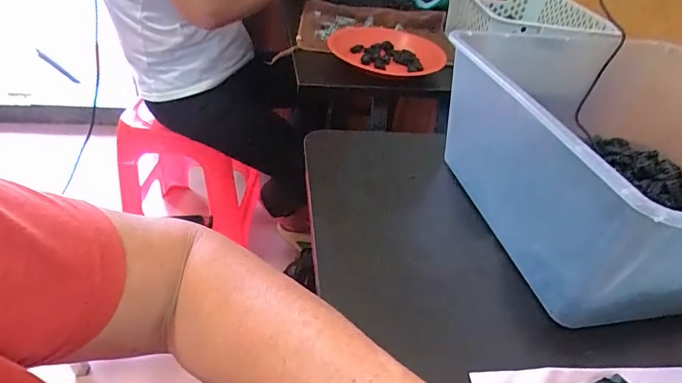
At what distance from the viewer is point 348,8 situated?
92.1 cm

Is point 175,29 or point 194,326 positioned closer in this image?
point 194,326

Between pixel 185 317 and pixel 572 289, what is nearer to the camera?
pixel 185 317

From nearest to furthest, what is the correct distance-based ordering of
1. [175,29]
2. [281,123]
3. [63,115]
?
[175,29] → [281,123] → [63,115]

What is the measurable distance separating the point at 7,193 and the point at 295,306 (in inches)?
6.34

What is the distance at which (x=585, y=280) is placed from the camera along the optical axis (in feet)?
1.01

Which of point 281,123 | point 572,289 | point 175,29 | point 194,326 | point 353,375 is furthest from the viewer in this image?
point 281,123

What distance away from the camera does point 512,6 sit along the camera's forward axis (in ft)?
2.97

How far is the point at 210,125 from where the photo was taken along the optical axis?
98.4 cm

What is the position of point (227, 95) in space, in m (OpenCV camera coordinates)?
(-0.260, -0.221, 0.968)

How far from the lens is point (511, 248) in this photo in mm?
400

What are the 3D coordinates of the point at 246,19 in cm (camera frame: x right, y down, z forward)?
(-19.9, -36.1, 88.6)

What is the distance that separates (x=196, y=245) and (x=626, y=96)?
544mm

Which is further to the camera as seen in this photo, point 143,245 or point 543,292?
point 543,292

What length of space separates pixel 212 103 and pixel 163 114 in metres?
0.11

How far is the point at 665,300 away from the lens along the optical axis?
1.066 ft

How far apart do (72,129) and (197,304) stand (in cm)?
167.1

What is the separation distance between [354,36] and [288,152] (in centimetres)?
33.4

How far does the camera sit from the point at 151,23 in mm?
832

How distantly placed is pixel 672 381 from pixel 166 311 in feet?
1.18

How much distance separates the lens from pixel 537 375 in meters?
0.29

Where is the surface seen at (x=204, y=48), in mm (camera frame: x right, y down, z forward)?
(-291, -306, 901)

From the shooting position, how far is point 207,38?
881 mm
